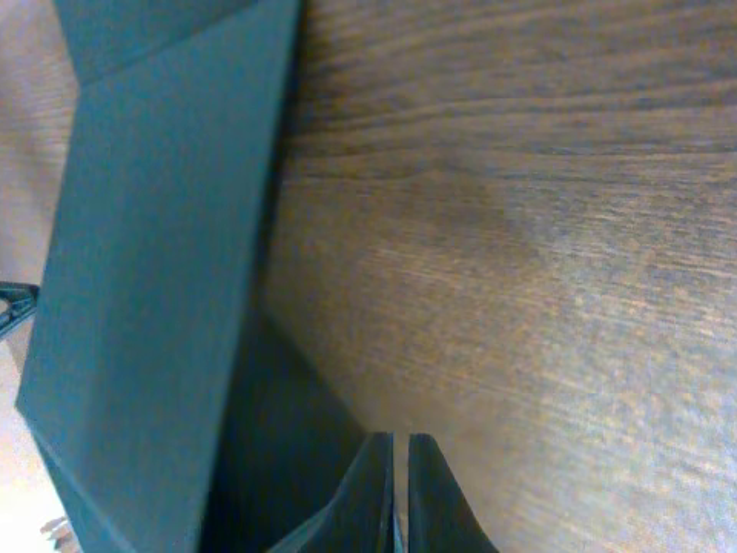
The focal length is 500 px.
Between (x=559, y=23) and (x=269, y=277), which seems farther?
(x=269, y=277)

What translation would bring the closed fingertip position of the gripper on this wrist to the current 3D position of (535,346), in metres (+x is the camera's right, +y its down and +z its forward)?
(0.039, -0.016, 0.036)

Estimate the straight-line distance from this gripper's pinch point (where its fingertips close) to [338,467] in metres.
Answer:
0.11

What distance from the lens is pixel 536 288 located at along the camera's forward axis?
0.12m

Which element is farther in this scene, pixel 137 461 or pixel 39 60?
pixel 39 60

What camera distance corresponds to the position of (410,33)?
0.13 metres

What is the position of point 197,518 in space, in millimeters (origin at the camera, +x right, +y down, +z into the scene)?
(-47, 68, 142)

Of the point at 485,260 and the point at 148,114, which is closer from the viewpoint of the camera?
the point at 485,260

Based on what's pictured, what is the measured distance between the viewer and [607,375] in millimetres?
118

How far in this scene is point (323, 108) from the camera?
0.529ft

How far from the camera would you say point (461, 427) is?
0.16 m

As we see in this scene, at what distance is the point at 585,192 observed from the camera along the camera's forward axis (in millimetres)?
109

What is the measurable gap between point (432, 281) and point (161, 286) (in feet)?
0.32

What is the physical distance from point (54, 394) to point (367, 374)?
153 mm

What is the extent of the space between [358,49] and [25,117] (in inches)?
14.33

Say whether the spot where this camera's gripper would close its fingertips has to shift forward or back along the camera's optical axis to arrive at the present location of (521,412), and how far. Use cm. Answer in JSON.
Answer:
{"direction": "forward", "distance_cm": 4.6}

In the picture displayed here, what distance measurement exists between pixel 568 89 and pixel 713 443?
0.08 m

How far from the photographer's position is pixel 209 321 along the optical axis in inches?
6.06

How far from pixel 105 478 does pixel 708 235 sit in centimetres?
20.3

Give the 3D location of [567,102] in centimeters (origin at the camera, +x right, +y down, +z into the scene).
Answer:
(4.4, -3.8, 10.6)

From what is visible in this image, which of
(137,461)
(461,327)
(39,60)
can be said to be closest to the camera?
(461,327)

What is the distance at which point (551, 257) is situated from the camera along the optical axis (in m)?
0.12

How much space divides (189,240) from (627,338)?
136 mm

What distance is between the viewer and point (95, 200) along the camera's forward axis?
0.792 feet

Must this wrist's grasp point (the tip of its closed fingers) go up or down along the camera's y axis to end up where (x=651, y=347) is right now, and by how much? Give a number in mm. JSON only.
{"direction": "up", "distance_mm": 18}

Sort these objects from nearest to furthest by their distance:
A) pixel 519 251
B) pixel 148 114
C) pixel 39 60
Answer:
1. pixel 519 251
2. pixel 148 114
3. pixel 39 60

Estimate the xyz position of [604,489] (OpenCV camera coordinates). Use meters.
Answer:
(0.063, 0.057, 0.129)
